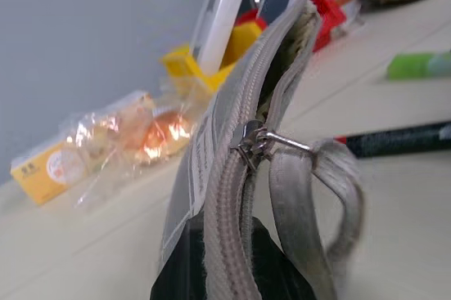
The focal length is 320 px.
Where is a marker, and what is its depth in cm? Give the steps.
Position in the image: (431, 136)
Endpoints: (393, 130), (396, 153)
Size in pixels = √((396 − 393)² + (153 − 130)²) = 23 px
Actual size ≈ 1.6 cm
Distance = focal length × actual size ÷ size in pixels = 320 × 1.6 ÷ 23 = 22.3 cm
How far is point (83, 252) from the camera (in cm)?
28.7
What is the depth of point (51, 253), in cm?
30.8
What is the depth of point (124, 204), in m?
0.331
